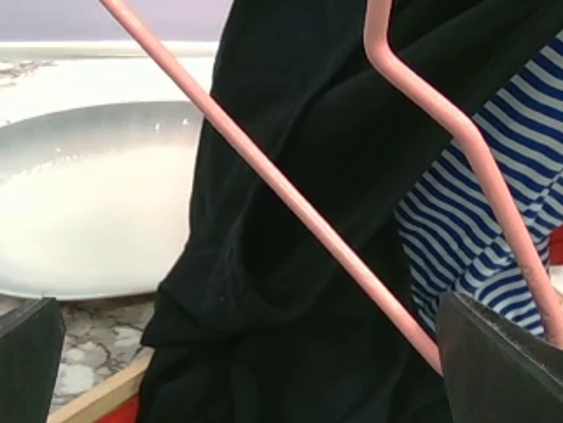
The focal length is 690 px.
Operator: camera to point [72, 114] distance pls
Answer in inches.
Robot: It's roughly 22.3 inches from the lens.
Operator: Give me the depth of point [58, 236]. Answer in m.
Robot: Point [58, 236] sits about 0.507 meters away.
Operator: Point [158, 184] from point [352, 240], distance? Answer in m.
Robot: It's about 0.288 meters.
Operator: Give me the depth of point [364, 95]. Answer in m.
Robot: 0.285 meters.
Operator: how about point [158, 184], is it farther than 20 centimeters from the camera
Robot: Yes.
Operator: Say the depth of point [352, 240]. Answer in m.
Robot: I'd say 0.314 meters.
